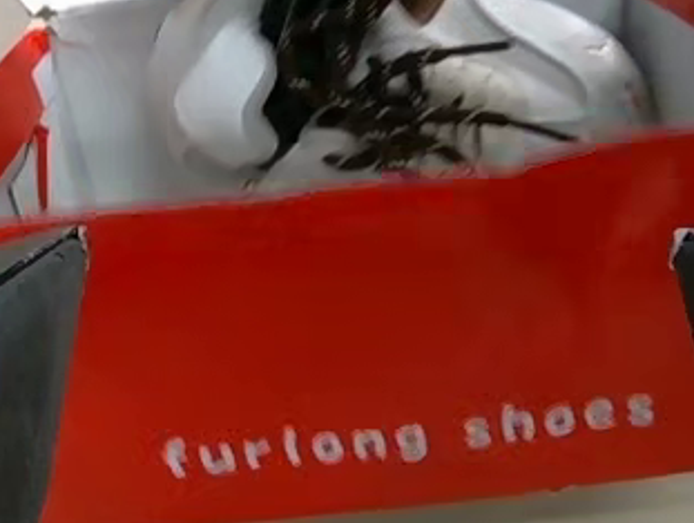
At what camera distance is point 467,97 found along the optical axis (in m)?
0.228

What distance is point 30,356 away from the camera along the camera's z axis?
0.082 meters

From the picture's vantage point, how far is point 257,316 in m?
0.160

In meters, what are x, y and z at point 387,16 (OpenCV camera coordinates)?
(0.010, -0.062, 0.221)

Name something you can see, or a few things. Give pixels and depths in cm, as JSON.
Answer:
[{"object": "shoe", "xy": [489, 90], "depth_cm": 22.9}]

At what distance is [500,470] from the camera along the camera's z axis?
183 millimetres

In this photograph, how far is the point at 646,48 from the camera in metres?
0.264

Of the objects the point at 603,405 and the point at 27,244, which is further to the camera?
the point at 603,405

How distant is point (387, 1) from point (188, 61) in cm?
5.1

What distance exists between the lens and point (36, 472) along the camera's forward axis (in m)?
0.083

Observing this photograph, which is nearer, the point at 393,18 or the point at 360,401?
the point at 360,401

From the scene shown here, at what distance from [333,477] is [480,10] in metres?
0.132

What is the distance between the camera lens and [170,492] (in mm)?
183

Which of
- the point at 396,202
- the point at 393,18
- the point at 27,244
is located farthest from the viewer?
the point at 393,18

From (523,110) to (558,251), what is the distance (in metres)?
0.083

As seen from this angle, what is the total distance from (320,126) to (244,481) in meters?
0.090

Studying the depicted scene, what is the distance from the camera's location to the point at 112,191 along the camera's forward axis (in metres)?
0.268

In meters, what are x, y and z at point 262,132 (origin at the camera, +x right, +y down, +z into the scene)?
(-0.021, -0.032, 0.218)
